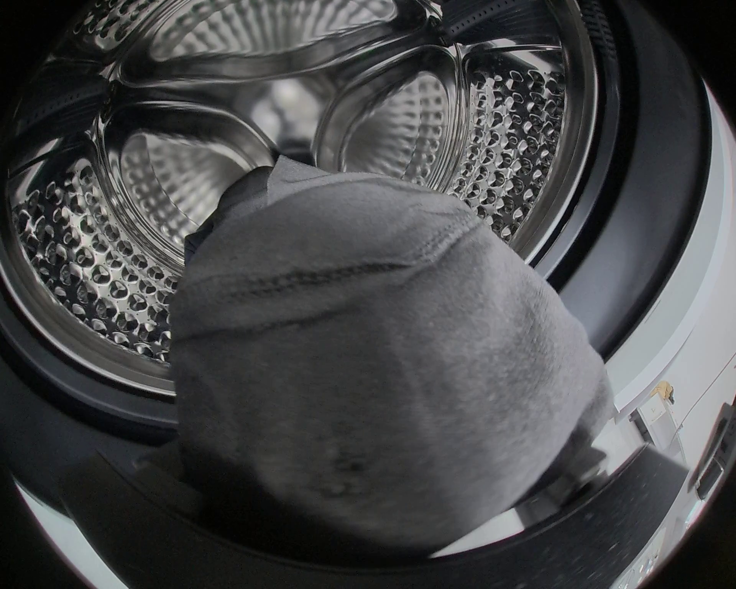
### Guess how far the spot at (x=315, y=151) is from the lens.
6.9 in

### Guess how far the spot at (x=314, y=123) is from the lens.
6.2 in

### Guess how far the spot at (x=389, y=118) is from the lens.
7.9 in

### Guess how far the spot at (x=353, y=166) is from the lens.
8.3 in

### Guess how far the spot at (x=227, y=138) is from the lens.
5.8 in

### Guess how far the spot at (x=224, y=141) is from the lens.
5.9 in

